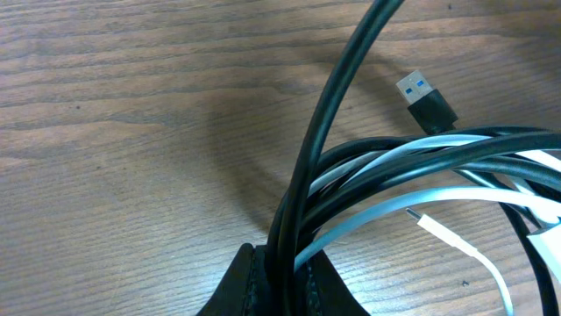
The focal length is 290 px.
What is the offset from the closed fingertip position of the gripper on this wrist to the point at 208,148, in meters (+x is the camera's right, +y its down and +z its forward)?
(-0.049, -0.040, 0.095)

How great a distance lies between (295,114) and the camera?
197mm

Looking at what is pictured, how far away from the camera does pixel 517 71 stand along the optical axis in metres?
0.214

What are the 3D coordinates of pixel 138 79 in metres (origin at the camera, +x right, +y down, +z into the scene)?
(-0.097, -0.053, 0.190)

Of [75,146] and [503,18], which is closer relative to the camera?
[75,146]

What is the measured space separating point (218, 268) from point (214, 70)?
0.132 metres

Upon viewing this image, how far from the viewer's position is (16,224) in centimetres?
17.6

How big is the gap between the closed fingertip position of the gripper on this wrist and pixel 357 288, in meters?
0.120

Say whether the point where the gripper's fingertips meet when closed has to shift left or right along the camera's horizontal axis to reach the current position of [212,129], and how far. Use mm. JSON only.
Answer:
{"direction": "left", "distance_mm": 46}

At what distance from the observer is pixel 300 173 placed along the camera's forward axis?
0.251 ft

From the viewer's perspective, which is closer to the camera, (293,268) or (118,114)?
(293,268)

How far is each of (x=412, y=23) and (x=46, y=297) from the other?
30.8 cm

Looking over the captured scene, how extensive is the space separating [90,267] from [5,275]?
0.049m

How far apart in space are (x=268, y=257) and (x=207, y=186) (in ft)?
0.383

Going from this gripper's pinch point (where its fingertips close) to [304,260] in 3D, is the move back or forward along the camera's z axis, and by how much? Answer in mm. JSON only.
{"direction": "back", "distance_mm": 17}

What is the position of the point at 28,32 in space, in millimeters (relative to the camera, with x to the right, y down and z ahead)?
(-169, -83, 187)

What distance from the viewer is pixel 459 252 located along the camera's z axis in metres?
0.198

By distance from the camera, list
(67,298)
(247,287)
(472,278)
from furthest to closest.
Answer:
(472,278) → (67,298) → (247,287)

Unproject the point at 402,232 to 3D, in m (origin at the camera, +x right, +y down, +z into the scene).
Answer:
(0.083, 0.051, 0.196)

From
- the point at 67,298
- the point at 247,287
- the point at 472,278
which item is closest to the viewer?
the point at 247,287

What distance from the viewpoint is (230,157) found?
19.0cm

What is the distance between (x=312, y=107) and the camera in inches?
7.80

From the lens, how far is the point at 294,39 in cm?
20.1

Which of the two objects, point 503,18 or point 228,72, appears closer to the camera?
point 228,72

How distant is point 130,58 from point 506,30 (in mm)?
277

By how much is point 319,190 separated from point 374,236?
0.125 m

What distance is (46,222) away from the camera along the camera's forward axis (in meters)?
0.177
